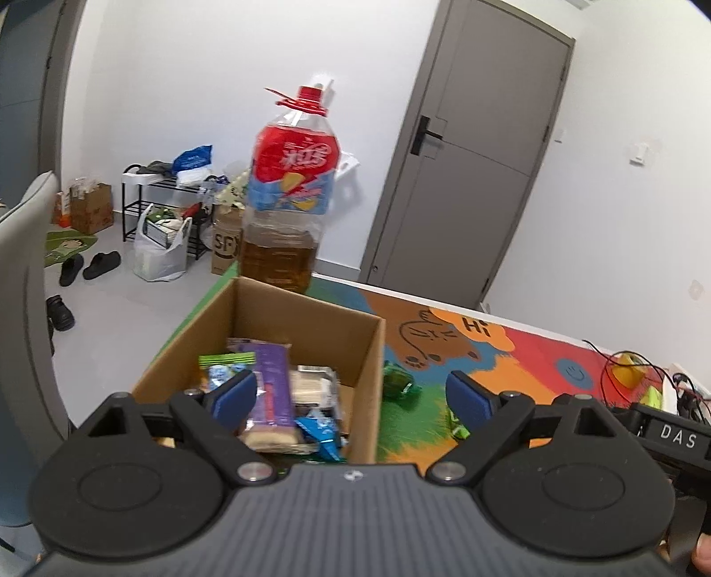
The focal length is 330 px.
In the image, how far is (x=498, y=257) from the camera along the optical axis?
194.6 cm

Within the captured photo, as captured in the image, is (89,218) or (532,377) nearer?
(532,377)

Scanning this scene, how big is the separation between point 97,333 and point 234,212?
89.6 cm

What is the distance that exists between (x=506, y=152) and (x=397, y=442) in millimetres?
1858

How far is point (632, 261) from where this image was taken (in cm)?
88.7

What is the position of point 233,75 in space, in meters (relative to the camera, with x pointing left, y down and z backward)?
(0.675, -1.257, -1.480)

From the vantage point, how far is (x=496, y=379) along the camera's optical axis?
1.416ft

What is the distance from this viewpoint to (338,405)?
29.1 centimetres

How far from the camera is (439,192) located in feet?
5.867

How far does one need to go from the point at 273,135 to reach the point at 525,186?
6.065 feet

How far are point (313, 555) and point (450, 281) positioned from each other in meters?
2.123

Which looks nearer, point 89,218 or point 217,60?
point 217,60

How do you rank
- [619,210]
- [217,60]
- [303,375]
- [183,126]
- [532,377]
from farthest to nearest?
[183,126] > [217,60] > [619,210] > [532,377] > [303,375]

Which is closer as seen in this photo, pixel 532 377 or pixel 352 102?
pixel 532 377

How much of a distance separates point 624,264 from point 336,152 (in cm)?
118.4

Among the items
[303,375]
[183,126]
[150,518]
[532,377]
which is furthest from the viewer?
[183,126]

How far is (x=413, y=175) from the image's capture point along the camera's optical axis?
1748 millimetres

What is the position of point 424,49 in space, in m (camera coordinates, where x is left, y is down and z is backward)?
(-0.391, -1.334, -1.387)

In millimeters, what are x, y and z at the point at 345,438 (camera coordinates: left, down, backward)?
(6, 128, -279)

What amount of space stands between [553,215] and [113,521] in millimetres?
1858

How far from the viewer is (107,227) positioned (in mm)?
1883

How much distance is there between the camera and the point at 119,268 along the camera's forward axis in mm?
1553

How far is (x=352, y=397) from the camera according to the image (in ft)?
1.092
